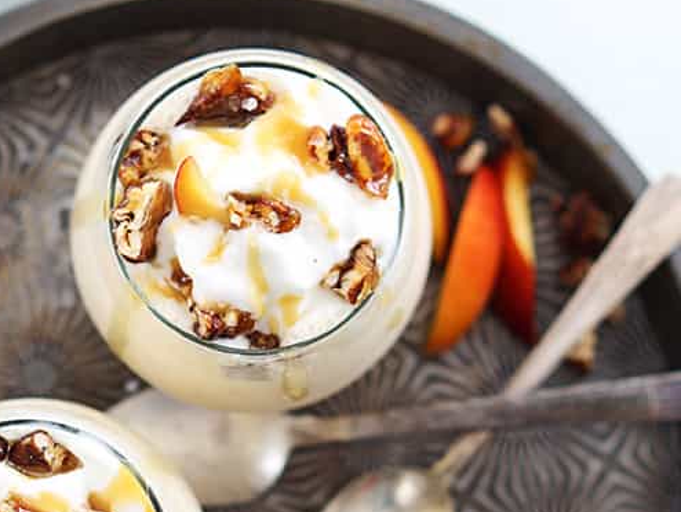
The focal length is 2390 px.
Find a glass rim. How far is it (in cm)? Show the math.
Location: (258, 66)
Edges: (228, 356), (277, 51)
Span in pixels = sqrt((277 - 228)^2 + (356 - 51)^2) = 309 px
Actual span ≈ 7.3 cm
Depth = focal length * actual span / span in pixels = 2390 * 7.3 / 309 = 56.5 cm
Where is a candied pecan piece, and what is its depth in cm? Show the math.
Location: (229, 100)
Edges: (177, 120), (272, 91)
Span in pixels = sqrt((272 - 177)^2 + (120 - 91)^2) = 99 px
Actual span ≈ 2.4 cm
Depth = focal length * actual span / span in pixels = 2390 * 2.4 / 99 = 57.9 cm
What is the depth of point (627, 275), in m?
0.65
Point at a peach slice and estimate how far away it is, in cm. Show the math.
Location: (470, 261)
Edges: (443, 352), (494, 170)
Span in pixels = sqrt((494 - 443)^2 + (352 - 170)^2) = 189 px
Actual span ≈ 5.2 cm
Depth = focal length * actual span / span in pixels = 2390 * 5.2 / 189 = 65.8 cm
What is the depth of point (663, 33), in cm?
69.7
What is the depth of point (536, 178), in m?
0.68
